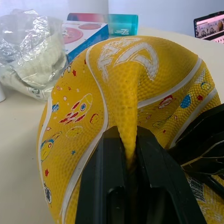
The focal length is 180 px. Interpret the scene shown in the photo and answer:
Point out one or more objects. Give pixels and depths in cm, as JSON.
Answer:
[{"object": "limp ball", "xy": [144, 89], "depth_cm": 9.4}]

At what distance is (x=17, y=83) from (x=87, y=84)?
0.210 meters

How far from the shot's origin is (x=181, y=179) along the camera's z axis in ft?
0.203

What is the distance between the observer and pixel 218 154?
100mm

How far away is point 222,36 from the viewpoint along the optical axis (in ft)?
2.881

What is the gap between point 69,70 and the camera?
0.472ft

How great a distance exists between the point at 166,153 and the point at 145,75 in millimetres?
40

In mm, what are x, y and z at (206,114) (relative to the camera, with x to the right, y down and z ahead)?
(62, 1, 122)

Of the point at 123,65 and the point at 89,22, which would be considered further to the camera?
the point at 89,22

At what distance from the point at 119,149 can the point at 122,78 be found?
3.0 cm

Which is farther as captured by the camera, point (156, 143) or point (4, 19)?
point (4, 19)

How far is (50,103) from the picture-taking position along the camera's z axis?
0.164 metres

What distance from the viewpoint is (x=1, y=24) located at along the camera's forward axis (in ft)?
0.972

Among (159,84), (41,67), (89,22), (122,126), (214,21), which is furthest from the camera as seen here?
(214,21)

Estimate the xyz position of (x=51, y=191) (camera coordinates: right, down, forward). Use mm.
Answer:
(-34, 45, 103)

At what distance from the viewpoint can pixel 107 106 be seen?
0.104 meters

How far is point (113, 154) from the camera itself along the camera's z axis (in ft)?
0.215

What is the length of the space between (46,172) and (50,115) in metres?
0.058
